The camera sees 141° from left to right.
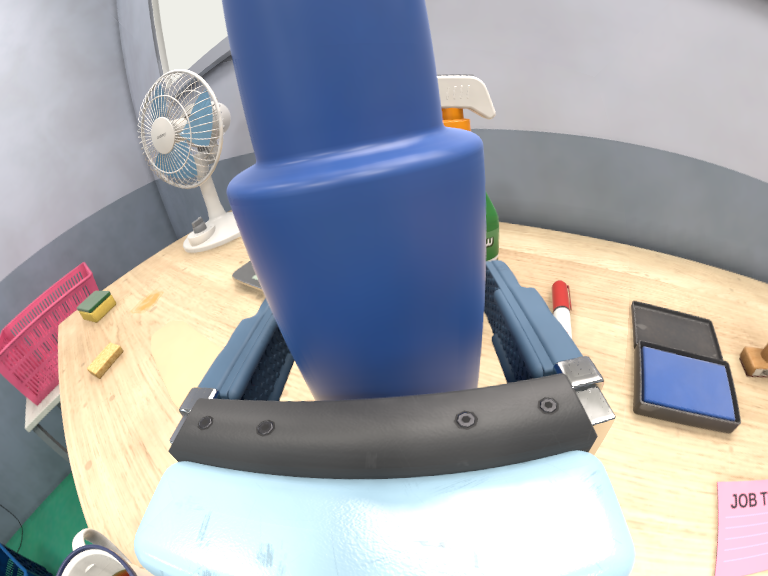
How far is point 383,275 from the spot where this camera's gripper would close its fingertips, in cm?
8.8

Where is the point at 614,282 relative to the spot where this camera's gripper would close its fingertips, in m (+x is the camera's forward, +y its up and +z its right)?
(0.150, 0.011, 0.274)

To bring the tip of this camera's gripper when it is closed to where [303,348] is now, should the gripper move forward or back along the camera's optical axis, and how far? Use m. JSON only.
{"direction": "back", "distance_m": 0.067}

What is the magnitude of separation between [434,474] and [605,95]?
0.46 m

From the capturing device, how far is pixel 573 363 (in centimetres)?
7.3

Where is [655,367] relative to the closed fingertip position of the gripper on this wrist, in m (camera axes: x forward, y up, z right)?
(0.031, -0.061, 0.224)

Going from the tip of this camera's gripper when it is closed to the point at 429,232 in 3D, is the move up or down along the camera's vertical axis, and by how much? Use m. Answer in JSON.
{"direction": "up", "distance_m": 0.017}

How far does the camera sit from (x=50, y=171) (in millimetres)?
759

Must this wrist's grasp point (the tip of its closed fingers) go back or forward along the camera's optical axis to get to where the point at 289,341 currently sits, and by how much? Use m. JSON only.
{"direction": "back", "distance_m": 0.061}

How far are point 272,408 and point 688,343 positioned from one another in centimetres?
35.5

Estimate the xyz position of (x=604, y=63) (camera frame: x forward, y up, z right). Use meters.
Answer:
(0.255, 0.288, 0.283)

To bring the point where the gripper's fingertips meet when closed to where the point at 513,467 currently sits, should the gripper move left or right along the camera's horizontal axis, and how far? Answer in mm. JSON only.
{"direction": "right", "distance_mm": 21}

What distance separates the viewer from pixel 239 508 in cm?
4.3

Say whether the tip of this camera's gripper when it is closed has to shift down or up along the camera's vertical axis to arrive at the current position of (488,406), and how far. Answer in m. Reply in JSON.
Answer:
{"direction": "down", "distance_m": 0.020}

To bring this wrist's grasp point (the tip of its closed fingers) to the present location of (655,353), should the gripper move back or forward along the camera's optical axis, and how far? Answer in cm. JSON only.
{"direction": "forward", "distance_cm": 4.2}

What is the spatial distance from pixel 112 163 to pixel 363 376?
175.2 centimetres

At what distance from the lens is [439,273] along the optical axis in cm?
7.1

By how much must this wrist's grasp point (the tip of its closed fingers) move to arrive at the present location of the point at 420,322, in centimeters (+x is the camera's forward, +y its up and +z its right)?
(-7.7, -0.4, 0.7)

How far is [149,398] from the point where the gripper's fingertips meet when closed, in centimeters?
30.4

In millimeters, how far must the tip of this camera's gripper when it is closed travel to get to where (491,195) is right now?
385
